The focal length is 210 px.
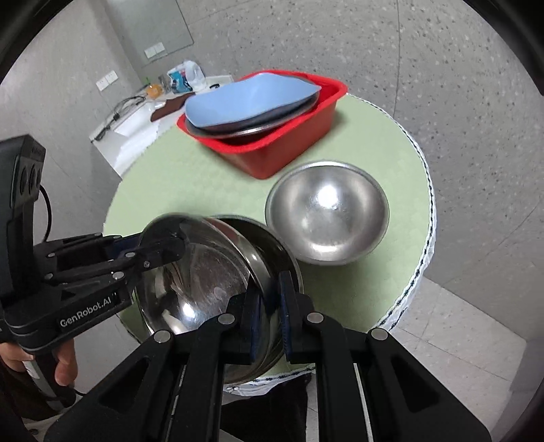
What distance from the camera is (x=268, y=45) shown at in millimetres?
493

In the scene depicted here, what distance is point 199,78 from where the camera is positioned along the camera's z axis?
74.8cm

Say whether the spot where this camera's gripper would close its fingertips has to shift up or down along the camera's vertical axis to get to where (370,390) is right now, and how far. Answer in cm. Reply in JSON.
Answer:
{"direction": "down", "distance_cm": 2.0}

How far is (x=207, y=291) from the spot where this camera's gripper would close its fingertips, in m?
0.05

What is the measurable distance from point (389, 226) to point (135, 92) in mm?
1815

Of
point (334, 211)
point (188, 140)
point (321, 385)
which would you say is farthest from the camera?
point (188, 140)

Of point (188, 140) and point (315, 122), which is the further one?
point (188, 140)

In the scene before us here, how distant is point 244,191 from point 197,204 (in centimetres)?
7.0

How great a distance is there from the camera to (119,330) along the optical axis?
1093mm

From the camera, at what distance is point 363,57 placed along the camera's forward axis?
0.37 meters

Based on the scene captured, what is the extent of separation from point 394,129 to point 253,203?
0.26m

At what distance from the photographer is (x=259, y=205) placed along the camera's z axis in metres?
0.26

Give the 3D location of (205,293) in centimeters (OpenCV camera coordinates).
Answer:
(-4.4, 5.0, 13.9)

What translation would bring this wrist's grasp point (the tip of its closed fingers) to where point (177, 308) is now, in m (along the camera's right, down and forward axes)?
(-0.071, 0.029, 0.013)

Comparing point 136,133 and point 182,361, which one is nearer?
point 182,361

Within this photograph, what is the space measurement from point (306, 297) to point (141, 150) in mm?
738

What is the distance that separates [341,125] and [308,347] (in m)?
0.33

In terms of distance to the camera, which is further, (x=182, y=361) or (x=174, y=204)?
(x=174, y=204)

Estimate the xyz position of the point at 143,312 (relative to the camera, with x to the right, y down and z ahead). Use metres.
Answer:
(-0.102, 0.073, 0.139)

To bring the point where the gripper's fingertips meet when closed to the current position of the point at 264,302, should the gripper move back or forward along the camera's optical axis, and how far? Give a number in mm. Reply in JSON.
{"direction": "back", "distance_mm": 31}

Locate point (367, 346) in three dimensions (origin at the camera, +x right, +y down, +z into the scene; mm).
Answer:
(37, 45, 61)

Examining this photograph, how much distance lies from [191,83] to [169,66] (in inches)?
13.33

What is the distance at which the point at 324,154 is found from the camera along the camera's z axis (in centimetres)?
27.6

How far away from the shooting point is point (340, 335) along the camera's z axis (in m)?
0.06

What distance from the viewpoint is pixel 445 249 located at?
0.66 meters

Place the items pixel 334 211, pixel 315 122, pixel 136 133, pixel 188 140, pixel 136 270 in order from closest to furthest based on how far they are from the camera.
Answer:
pixel 136 270 → pixel 334 211 → pixel 315 122 → pixel 188 140 → pixel 136 133

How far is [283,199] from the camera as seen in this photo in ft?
0.65
